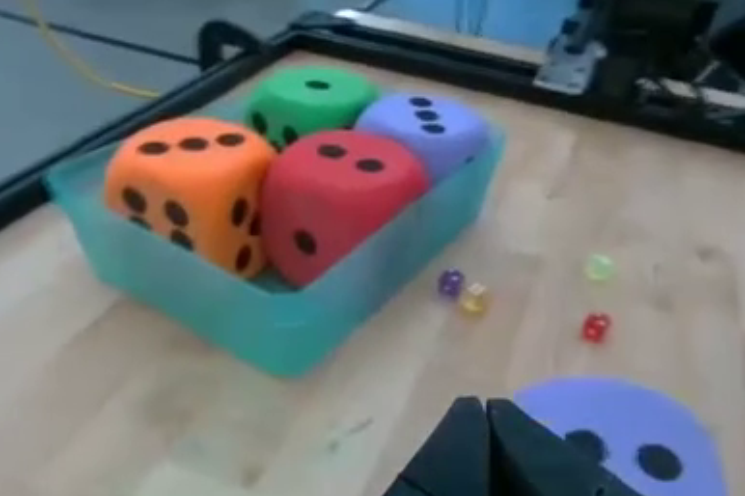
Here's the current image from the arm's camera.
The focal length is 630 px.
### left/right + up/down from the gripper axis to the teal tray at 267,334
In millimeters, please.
91 mm to the left; 64 mm down

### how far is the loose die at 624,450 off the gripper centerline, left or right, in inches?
2.5 in to the right

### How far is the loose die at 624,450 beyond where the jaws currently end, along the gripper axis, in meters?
0.102 m

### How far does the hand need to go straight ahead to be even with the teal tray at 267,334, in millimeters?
198 mm

